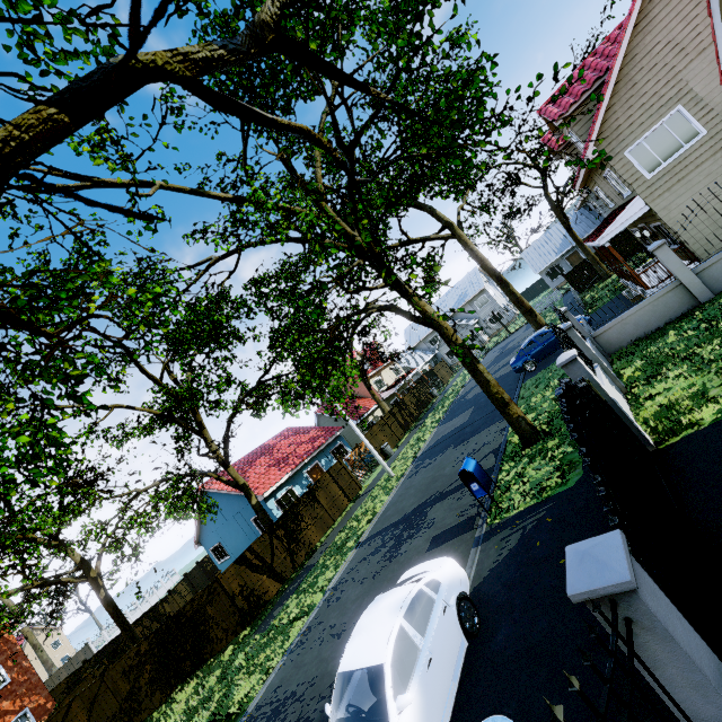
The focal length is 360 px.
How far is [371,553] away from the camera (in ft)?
43.6

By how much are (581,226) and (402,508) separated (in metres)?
36.5

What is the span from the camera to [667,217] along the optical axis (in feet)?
45.4

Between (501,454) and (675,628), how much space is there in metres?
10.9

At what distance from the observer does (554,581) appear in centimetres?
614

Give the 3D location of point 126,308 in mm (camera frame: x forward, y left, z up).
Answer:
(11305, 7330, 1643)

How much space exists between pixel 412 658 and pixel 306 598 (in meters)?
9.58

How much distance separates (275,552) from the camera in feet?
57.8

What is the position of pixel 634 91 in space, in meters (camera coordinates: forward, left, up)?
(13.33, -10.10, 9.93)

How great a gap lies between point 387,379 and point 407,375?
241 centimetres

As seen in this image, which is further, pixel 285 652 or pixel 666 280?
pixel 666 280

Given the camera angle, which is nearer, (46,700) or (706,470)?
(706,470)

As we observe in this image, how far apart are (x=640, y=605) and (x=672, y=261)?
42.8ft

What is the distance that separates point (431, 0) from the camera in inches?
189

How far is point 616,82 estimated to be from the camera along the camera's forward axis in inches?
531

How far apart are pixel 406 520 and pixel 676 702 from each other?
1219 centimetres

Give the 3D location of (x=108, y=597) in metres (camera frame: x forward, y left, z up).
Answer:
(17.72, 12.38, -11.60)

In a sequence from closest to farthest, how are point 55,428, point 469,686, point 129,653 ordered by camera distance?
1. point 55,428
2. point 469,686
3. point 129,653

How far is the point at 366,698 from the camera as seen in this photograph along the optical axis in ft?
20.4

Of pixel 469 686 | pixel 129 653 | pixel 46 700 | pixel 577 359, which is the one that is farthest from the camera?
pixel 46 700

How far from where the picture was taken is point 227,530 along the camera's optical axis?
26.9m

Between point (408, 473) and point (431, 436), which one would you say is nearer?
point (408, 473)

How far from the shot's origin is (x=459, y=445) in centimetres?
1744
